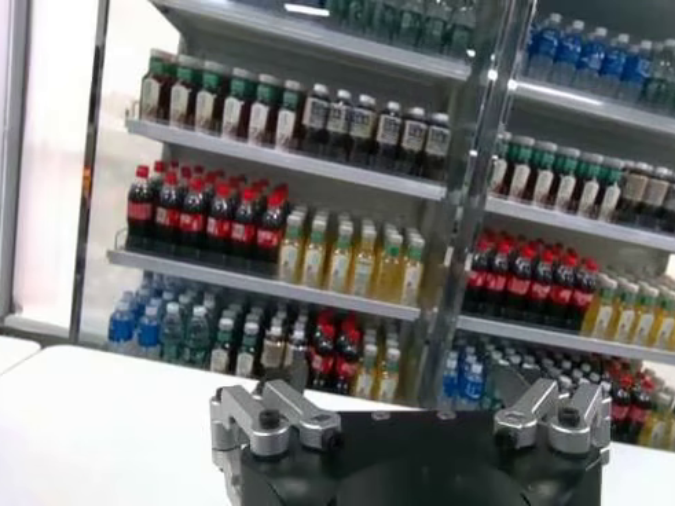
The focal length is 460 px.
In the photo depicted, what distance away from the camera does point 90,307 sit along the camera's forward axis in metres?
1.398

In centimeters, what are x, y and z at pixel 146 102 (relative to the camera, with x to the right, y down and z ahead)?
(-51.2, -40.5, 127.5)

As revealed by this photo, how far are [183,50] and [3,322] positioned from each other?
4.410 ft

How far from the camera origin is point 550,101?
4.234 ft

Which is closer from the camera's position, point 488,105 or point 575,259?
point 488,105

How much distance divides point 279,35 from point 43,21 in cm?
112.1

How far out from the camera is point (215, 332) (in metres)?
1.379

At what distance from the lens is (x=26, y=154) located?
186.8 cm

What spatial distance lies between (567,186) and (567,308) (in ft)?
1.244

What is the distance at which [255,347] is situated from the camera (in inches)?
53.24

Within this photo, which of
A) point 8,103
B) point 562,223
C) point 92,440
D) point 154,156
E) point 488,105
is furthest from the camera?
point 8,103

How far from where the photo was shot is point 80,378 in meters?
0.548

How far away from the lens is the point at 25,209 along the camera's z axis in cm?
190.6

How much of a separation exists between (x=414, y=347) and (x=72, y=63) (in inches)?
65.25

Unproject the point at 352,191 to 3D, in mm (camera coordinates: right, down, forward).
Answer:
(55, -206, 1541)

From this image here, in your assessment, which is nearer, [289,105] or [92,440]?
[92,440]

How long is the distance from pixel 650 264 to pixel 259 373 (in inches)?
58.39

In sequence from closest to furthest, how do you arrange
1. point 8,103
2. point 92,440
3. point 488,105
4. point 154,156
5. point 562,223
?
point 92,440 < point 488,105 < point 562,223 < point 154,156 < point 8,103

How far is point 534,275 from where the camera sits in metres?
1.341

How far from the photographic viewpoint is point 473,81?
1.206 m

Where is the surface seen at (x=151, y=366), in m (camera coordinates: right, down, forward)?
(-0.236, 0.146, 0.601)

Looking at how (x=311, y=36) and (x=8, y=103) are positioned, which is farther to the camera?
(x=8, y=103)

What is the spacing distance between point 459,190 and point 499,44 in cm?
37.1
